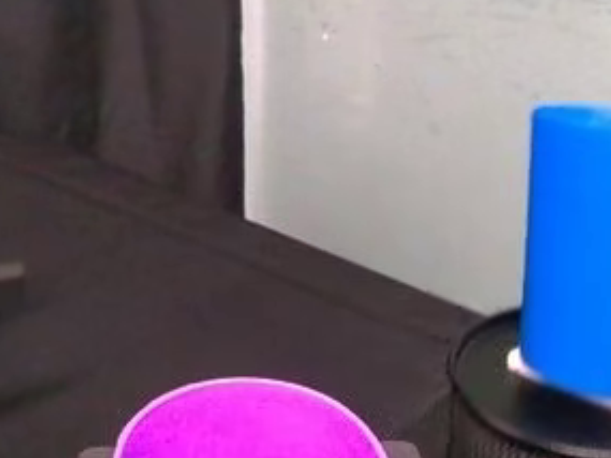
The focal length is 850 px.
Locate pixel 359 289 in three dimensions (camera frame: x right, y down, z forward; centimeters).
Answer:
(3.2, 3.9, 54.8)

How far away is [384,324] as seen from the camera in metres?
0.510

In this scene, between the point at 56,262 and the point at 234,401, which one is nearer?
the point at 234,401

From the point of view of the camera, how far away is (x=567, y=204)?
0.255 m

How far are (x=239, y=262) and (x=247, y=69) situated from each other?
1.521 ft

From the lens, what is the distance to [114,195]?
69.6 centimetres

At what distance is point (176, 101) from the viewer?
3.128 ft

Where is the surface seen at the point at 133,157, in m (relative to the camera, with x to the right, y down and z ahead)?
(-0.198, -0.083, 0.957)

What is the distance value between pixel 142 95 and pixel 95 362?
52.7 cm

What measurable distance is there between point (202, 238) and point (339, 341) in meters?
0.167

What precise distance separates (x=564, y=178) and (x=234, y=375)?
25.4 cm

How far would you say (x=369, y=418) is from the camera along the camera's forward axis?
43.0 centimetres

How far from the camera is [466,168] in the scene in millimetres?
858

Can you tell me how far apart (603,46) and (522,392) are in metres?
0.518

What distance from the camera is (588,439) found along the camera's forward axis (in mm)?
261

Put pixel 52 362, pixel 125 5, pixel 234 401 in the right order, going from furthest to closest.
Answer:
pixel 125 5
pixel 52 362
pixel 234 401

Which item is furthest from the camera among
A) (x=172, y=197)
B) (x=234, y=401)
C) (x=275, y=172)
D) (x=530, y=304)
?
(x=275, y=172)

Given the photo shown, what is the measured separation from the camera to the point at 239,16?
0.941 meters

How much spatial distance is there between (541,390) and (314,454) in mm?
141

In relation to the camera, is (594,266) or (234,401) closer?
(234,401)

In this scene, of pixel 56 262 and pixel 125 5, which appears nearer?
pixel 56 262

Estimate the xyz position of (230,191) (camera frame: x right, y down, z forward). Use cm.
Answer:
(-9.2, -4.6, 101.9)

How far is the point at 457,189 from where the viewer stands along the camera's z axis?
0.873 meters
